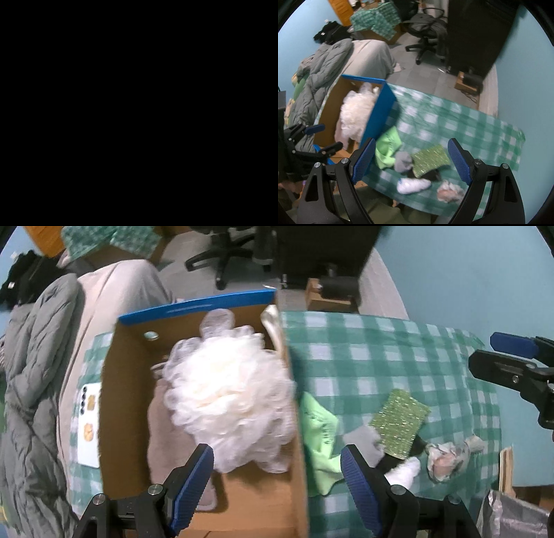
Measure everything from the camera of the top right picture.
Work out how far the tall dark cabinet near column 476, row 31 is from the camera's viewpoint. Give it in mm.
It's 496 millimeters away.

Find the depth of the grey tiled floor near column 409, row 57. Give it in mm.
The grey tiled floor near column 409, row 57 sits about 1356 millimeters away.

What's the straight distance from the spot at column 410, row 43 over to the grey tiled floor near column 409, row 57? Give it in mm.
Best guess: 342 millimeters.

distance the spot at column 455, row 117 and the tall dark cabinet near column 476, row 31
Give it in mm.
Estimated: 706 millimeters.

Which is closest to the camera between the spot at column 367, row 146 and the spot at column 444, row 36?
The spot at column 367, row 146 is the nearer one.

